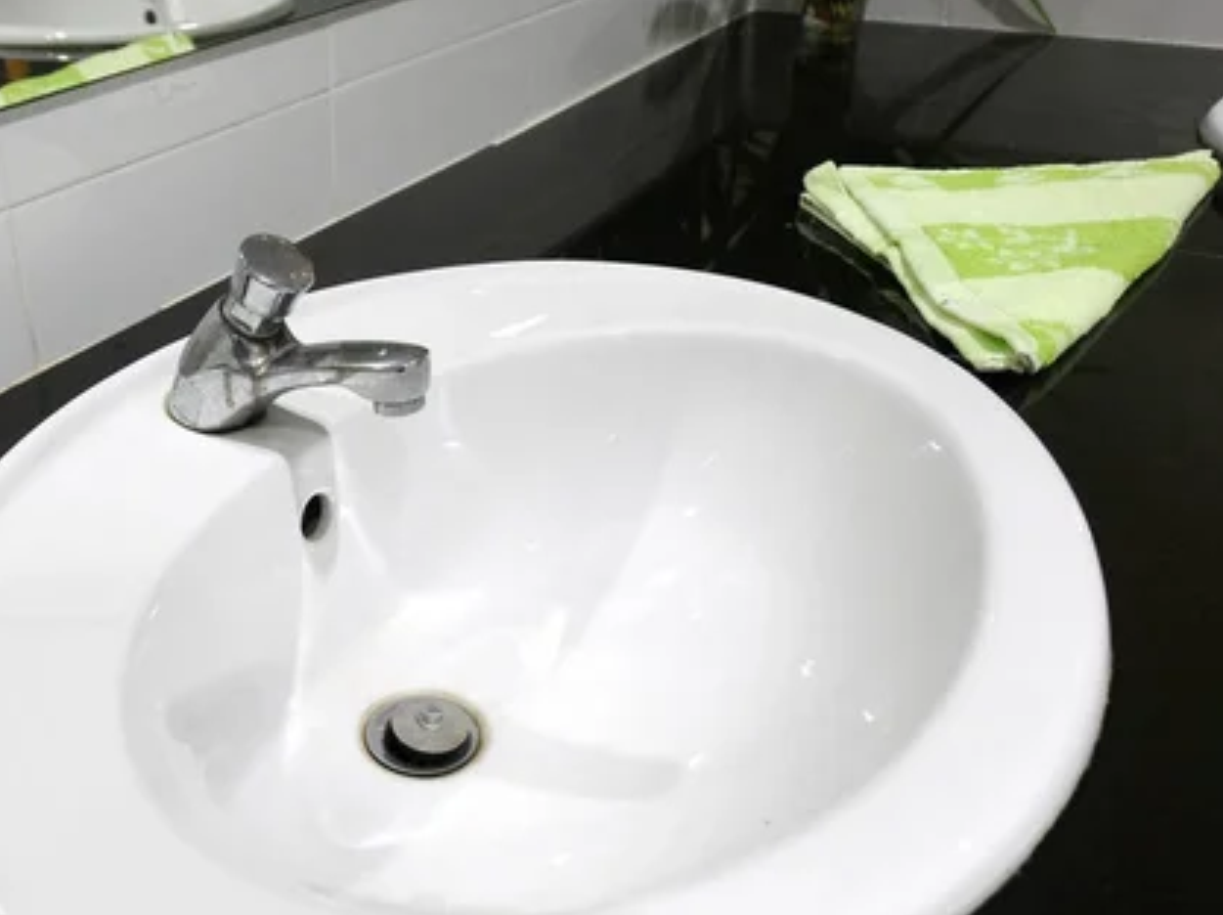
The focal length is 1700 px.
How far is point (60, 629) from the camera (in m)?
0.644
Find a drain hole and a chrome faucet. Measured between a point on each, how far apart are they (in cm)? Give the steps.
Drain hole: at (423, 734), depth ≈ 77.6 cm
Chrome faucet: at (274, 356), depth ≈ 74.3 cm
Gap across the image ≈ 18.1 cm
Depth gap = 77.6 - 74.3 = 3.3 cm
Distance = √(gap across the image² + depth gap²) = √(18.1² + 3.3²) = 18.4 cm
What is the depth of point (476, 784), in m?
0.760
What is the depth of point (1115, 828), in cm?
57.9
